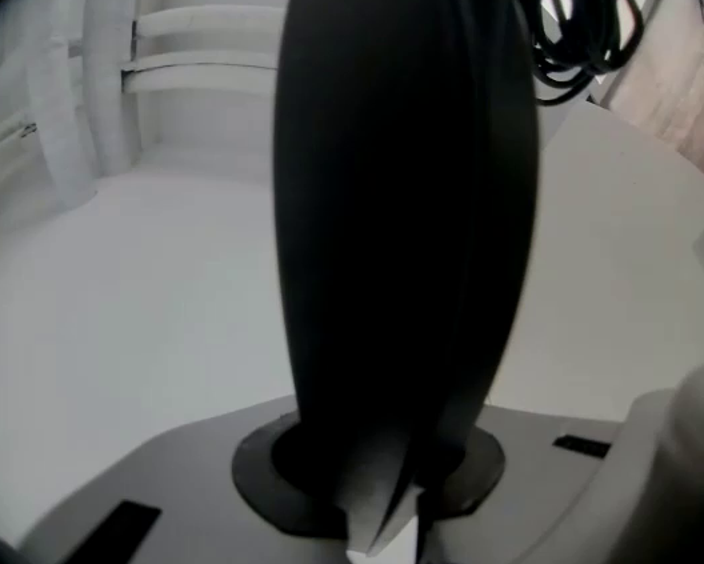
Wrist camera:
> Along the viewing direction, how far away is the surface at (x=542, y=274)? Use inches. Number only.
12.4
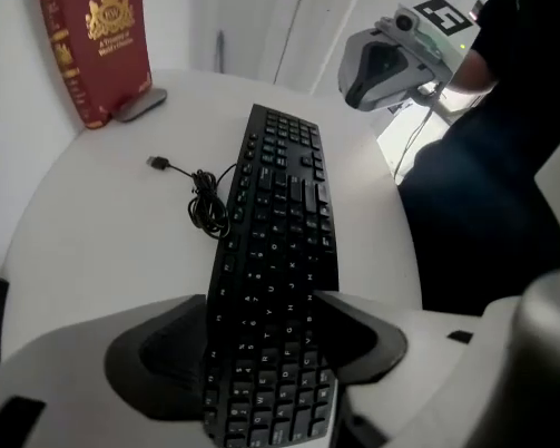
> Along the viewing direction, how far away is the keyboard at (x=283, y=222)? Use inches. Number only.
6.6
